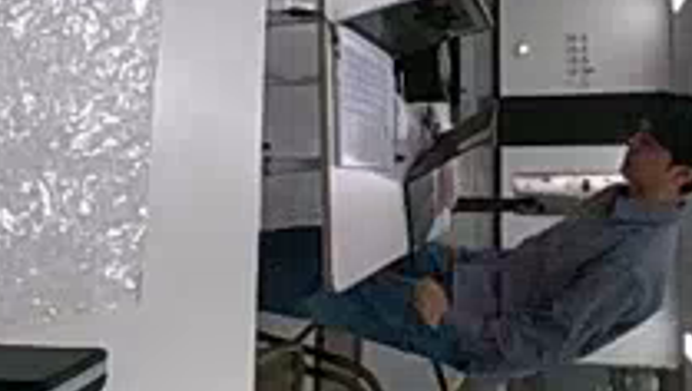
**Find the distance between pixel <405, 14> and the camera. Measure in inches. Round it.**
49 in

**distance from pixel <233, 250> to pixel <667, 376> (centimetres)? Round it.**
809 cm

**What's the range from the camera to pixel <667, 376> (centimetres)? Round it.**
761 cm

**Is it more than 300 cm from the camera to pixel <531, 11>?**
Yep

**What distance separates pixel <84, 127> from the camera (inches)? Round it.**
15 in

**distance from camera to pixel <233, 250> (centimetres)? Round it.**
61 cm

